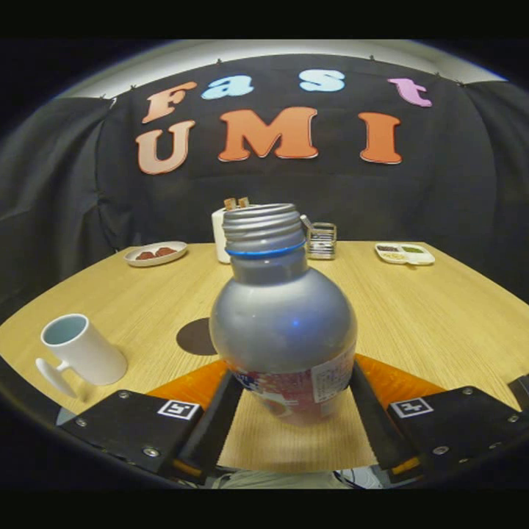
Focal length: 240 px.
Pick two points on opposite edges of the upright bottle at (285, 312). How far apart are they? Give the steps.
Real span ≈ 6.5 cm
Edges: (214, 303), (356, 322)
Span in pixels = sqrt((356 - 214)^2 + (322 - 303)^2) = 143 px
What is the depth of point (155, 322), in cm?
34.7
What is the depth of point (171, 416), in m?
0.062
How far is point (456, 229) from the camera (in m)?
0.841
